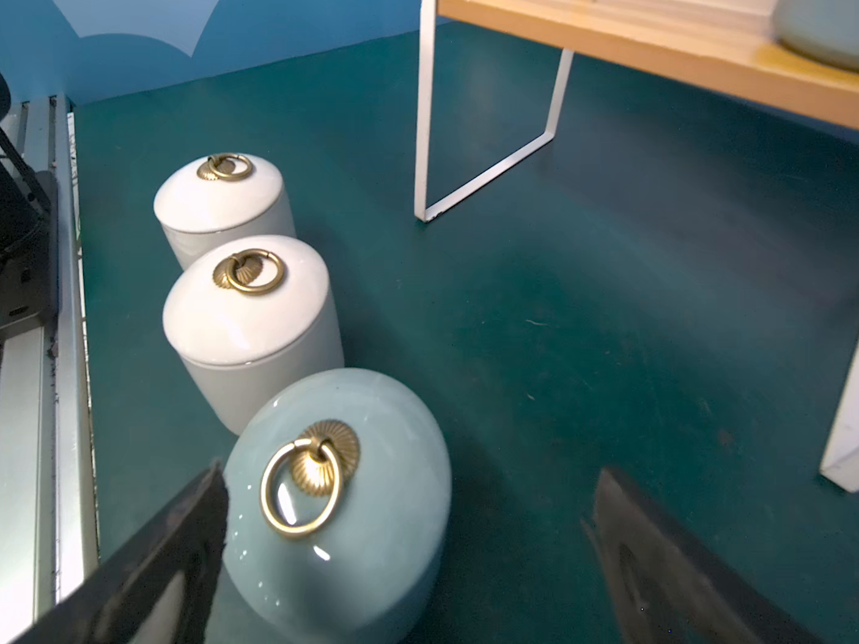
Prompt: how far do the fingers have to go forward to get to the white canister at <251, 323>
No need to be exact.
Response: Roughly 8cm

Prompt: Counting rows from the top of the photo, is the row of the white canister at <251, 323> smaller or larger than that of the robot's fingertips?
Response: Smaller

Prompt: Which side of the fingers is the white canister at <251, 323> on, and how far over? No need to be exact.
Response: 7cm left

